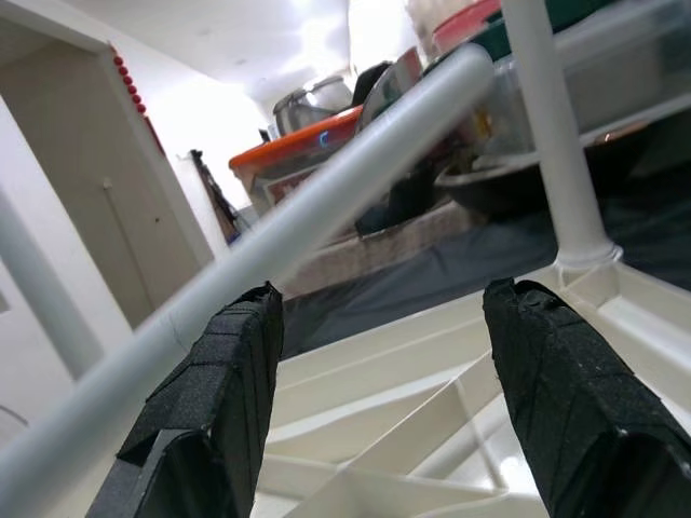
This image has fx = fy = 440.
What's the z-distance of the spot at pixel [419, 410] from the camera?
259 millimeters
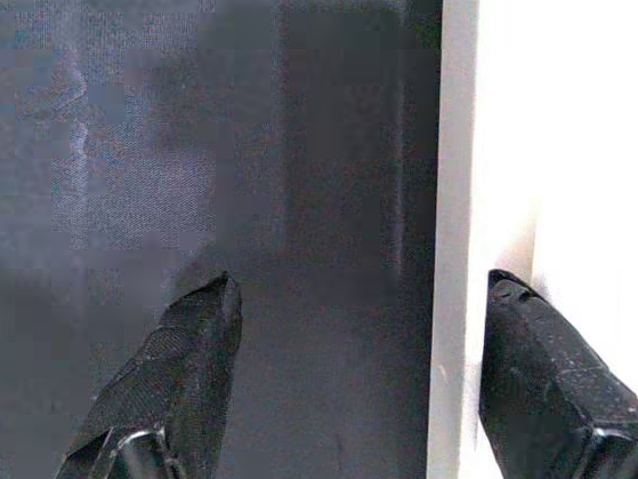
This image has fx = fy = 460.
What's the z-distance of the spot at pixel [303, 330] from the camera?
122 millimeters
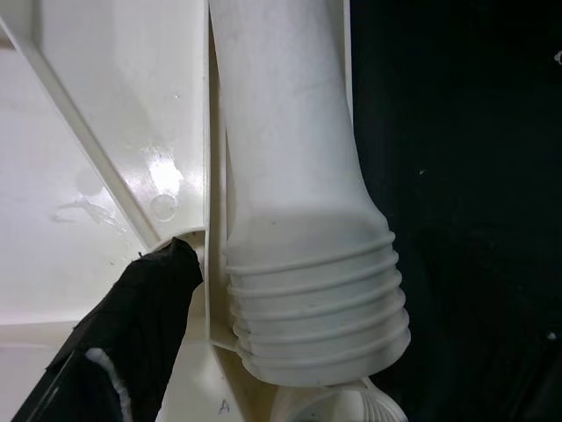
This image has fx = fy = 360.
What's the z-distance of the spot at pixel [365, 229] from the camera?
86 millimeters
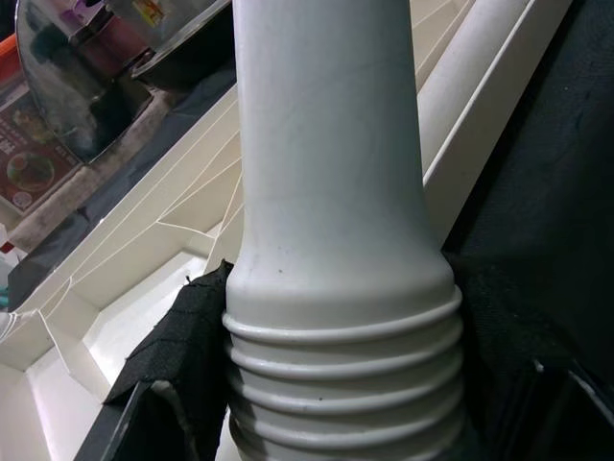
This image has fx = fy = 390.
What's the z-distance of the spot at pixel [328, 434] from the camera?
63 millimeters
